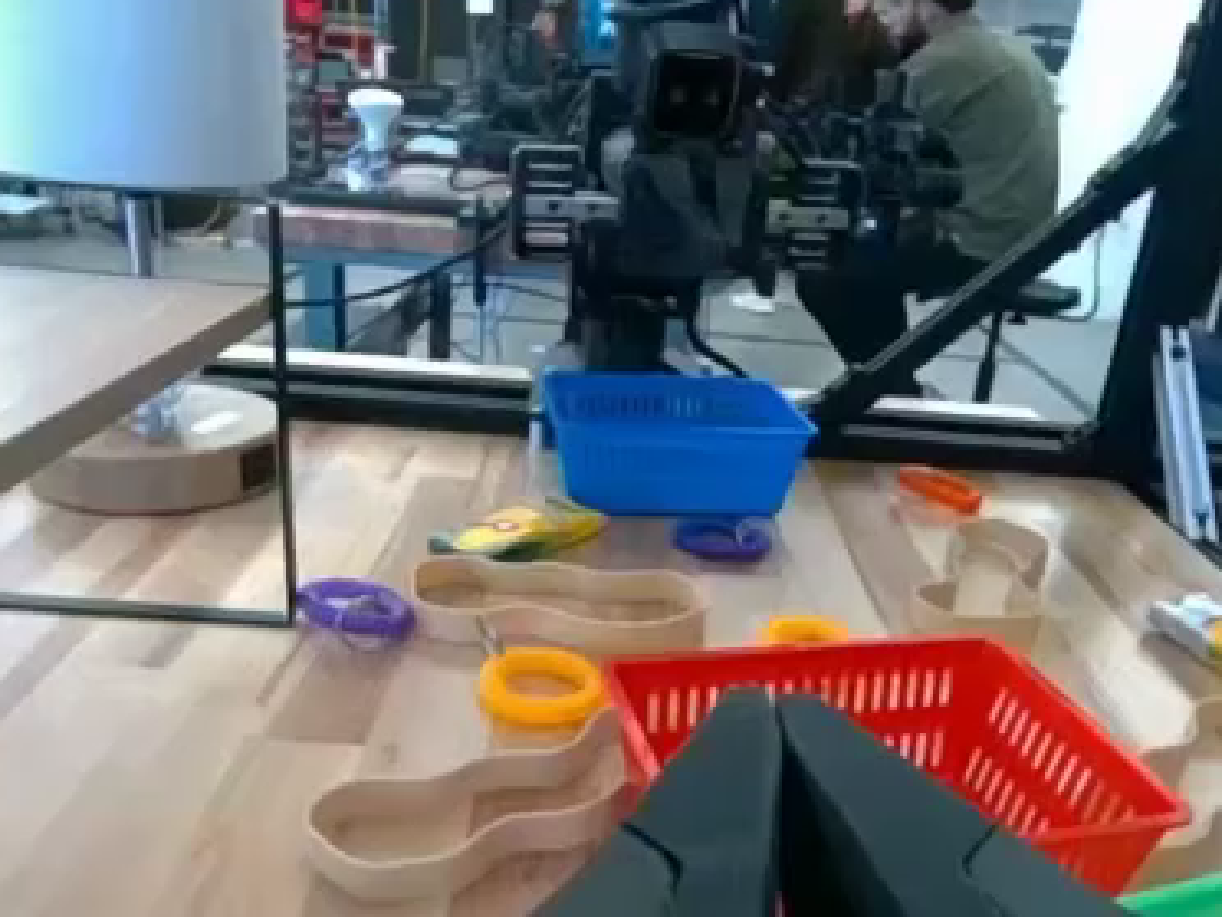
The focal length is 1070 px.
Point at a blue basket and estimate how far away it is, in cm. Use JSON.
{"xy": [681, 445], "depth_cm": 60.1}
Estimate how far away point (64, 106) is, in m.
0.477
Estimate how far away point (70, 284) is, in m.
0.375
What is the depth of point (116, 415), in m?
0.286
